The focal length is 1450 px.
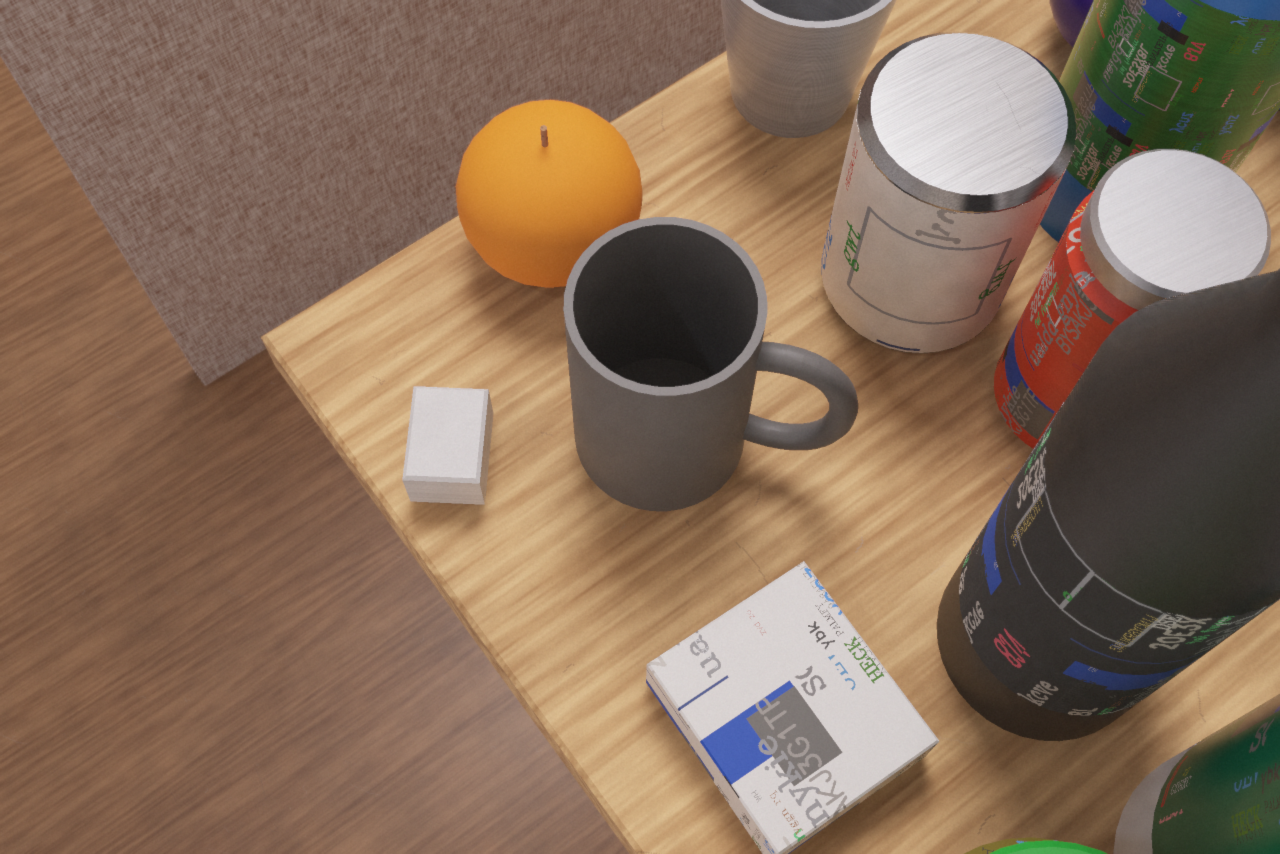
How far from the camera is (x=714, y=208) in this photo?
60.0 cm

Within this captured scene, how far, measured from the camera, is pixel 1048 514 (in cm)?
38.8

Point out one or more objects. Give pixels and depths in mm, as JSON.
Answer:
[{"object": "mug", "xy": [675, 335], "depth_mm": 548}, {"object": "jar", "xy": [1125, 268], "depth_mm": 442}]

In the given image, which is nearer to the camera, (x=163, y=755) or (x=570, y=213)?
(x=570, y=213)

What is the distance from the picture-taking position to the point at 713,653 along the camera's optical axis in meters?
0.495

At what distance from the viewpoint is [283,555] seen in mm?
1189

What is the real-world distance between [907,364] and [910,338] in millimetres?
17

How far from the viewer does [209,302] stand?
1.162m

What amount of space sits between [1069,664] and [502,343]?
253 mm

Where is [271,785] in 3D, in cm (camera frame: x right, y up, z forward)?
(-28.3, -27.5, 111.3)

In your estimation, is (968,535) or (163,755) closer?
(968,535)

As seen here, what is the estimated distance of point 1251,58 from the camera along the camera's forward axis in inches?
18.50

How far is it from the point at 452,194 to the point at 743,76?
0.713 m

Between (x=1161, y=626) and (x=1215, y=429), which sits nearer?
(x=1215, y=429)

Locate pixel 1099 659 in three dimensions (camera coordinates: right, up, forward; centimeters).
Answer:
(13.3, -6.7, 41.9)

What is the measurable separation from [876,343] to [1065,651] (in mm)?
177

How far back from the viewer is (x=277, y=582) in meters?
1.179

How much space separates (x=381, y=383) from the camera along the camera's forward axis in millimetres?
566
